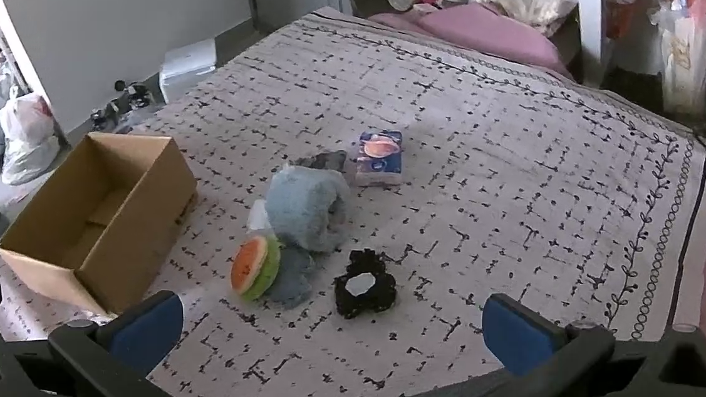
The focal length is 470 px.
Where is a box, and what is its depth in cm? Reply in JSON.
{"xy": [106, 266], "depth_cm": 39.7}
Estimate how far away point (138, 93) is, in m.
1.416
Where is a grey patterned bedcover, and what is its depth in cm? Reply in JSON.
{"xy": [545, 192], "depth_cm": 45.3}
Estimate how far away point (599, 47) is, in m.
0.693
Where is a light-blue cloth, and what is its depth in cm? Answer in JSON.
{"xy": [305, 201], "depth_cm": 40.9}
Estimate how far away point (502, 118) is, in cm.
55.3
